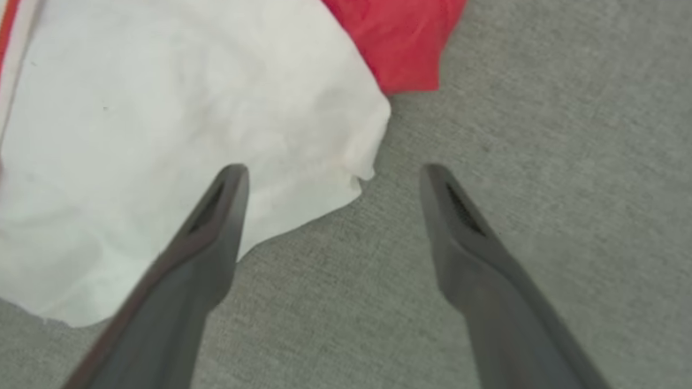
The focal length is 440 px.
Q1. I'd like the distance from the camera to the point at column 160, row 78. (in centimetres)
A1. 12.0

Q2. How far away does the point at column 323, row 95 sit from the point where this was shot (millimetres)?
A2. 127

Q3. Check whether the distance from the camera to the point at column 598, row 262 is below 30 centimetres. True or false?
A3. True.

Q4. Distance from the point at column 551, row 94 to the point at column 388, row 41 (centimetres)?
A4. 7.0

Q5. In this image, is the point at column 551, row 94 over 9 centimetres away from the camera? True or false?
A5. True.

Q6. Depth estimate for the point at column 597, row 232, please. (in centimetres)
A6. 16.7

